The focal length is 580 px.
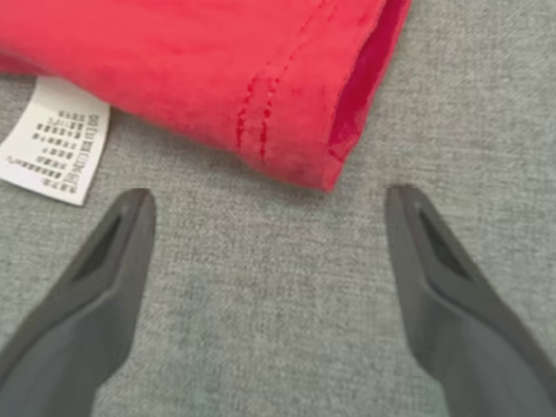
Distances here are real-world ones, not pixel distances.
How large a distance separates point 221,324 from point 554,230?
0.066 m

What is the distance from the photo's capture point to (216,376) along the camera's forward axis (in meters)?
0.117

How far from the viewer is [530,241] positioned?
4.41 inches

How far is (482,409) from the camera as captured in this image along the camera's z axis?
71 millimetres

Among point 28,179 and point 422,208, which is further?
point 28,179

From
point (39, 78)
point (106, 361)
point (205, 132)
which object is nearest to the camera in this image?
point (106, 361)

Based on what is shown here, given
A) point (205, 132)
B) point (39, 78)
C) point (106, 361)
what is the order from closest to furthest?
point (106, 361) < point (205, 132) < point (39, 78)

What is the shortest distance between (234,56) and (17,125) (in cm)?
6.0

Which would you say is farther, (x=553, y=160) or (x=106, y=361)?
(x=553, y=160)

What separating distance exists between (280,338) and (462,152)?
0.052 meters

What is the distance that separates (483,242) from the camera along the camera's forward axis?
4.45 inches

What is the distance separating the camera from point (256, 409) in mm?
114

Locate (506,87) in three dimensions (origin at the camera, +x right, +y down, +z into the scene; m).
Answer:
(0.048, -0.026, 0.122)

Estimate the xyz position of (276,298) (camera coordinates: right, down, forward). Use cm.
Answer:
(0.0, 1.8, 11.7)

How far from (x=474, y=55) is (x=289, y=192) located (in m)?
0.050

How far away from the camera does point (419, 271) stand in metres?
0.085

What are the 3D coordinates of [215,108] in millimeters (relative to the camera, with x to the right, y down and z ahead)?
(-12, -19, 111)

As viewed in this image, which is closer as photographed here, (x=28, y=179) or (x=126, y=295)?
(x=126, y=295)

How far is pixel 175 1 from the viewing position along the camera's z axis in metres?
0.132

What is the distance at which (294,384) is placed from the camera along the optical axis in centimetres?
11.4

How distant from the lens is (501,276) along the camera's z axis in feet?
0.364

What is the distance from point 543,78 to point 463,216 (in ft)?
0.116
